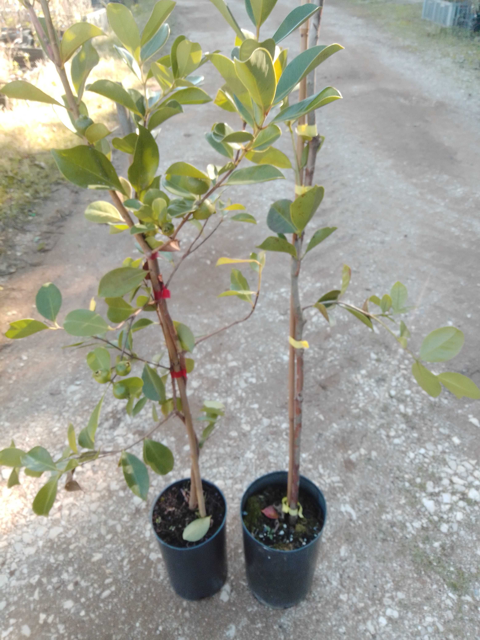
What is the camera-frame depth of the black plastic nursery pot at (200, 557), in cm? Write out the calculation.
Edge pixels: (189, 479), (190, 600)
True size across the line of sight: about 35.1 cm
Apparent size = sqrt((190 - 189)^2 + (600 - 479)^2) = 121 px
Focal length: about 490 px
Depth = focal length * true size / apparent size = 490 * 35.1 / 121 = 142.1 cm
